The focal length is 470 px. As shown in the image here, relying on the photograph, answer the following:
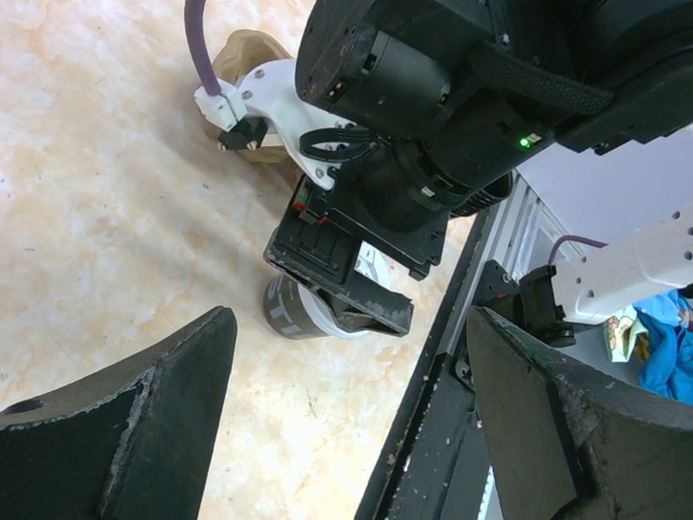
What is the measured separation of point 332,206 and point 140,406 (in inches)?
7.38

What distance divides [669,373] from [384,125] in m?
0.87

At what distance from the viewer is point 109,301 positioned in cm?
37.1

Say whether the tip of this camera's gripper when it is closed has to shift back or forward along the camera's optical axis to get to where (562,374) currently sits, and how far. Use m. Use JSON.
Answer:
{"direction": "back", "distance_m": 0.059}

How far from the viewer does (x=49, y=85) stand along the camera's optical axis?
39.4 cm

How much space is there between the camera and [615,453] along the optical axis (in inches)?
2.60

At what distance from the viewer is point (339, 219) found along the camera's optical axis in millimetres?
265

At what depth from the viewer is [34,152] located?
1.216 ft

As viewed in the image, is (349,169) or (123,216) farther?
(123,216)

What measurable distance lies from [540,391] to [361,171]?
19.6 cm

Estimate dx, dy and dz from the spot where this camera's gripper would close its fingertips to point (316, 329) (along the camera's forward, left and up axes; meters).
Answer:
(0.229, 0.025, -0.037)

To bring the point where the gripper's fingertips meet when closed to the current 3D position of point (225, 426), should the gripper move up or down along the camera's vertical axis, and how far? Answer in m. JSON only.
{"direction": "down", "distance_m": 0.121}

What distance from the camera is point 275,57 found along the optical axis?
44.9 cm

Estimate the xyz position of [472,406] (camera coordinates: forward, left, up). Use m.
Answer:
(0.567, -0.154, -0.179)

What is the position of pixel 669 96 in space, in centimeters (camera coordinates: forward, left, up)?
(15.3, -10.7, 5.4)

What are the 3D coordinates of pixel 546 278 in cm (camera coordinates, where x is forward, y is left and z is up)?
(51.3, -22.0, -2.1)

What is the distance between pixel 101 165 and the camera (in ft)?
1.31

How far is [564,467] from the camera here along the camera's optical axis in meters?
0.08

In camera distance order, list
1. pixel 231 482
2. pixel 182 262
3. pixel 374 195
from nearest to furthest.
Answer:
pixel 374 195, pixel 231 482, pixel 182 262

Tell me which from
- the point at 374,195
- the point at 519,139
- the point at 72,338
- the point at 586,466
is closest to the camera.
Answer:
the point at 586,466

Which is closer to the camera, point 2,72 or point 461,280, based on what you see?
point 2,72

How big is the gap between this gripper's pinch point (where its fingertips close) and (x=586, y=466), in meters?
0.09

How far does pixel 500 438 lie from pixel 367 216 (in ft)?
0.57

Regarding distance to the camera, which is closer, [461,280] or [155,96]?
[155,96]

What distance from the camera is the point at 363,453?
46.4 cm

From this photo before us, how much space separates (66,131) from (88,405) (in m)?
0.39

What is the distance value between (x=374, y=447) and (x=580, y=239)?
49.5cm
